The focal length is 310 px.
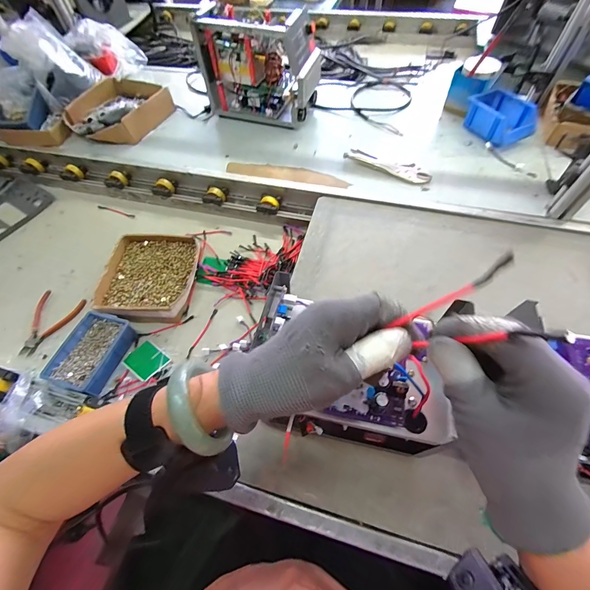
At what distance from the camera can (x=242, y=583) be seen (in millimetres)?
399

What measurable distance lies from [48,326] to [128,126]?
0.571m

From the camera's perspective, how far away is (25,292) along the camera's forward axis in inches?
29.52

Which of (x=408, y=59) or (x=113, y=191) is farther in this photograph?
(x=408, y=59)

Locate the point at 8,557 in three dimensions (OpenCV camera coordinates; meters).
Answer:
(-0.192, 0.176, 0.206)

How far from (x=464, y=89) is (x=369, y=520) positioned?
1.000 metres

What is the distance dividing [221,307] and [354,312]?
50.8cm

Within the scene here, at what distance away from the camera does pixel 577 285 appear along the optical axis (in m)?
0.579

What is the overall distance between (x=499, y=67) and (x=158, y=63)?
116.2 centimetres

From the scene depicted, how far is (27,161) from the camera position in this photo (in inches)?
34.82

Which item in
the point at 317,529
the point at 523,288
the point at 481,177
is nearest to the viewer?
the point at 317,529

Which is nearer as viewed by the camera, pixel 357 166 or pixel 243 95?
pixel 357 166

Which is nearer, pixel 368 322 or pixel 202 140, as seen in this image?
pixel 368 322

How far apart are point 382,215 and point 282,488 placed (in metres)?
0.559

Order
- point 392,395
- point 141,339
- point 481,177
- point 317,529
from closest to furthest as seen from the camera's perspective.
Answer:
point 392,395 → point 317,529 → point 141,339 → point 481,177

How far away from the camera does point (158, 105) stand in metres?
0.897

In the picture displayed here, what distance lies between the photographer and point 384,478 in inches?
16.85

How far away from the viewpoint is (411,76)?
3.785 feet

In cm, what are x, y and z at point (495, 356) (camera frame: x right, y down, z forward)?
(12.1, 3.7, 18.5)

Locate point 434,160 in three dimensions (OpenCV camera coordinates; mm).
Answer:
(347, -333, 764)

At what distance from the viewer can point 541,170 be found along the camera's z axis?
730 mm

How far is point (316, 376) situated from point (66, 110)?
1.091 m

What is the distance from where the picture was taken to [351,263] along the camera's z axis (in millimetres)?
634
